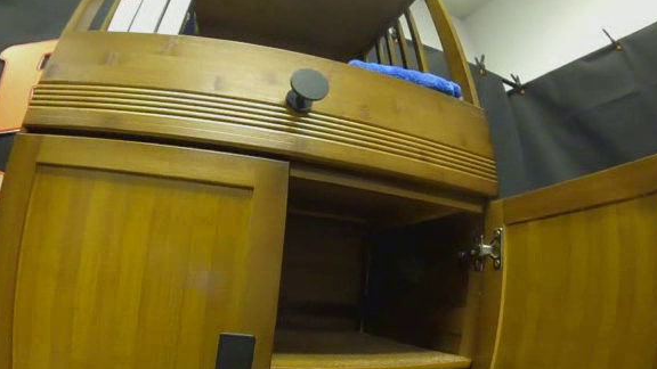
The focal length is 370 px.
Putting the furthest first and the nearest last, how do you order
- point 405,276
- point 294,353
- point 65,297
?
point 405,276 → point 294,353 → point 65,297

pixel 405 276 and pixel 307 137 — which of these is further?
pixel 405 276

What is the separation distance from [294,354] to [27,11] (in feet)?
3.876

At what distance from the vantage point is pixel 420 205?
0.457 meters

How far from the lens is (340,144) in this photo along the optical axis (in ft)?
1.251

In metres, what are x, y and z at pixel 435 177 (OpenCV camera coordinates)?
(0.125, -0.012, 0.413)

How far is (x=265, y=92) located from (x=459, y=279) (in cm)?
36.0

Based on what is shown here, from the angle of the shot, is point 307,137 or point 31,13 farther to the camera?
point 31,13

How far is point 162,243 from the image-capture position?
0.944 ft

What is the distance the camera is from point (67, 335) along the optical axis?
22.9cm

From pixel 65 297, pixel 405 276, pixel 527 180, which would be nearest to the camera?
pixel 65 297

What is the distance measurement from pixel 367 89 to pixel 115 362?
0.422 metres

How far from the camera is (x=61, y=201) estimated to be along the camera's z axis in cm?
25.9

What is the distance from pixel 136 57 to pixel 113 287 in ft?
0.903

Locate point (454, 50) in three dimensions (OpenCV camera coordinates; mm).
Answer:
(225, -257, 558)

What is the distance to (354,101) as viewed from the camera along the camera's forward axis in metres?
0.409

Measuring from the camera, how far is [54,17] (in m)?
0.704

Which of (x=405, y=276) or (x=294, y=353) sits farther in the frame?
(x=405, y=276)

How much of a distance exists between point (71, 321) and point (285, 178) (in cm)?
25.2

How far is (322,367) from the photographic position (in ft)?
1.043

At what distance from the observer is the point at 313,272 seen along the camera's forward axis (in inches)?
27.02

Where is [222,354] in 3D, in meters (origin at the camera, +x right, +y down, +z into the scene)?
(-0.081, 0.160, 0.261)

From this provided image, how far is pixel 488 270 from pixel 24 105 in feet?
3.133
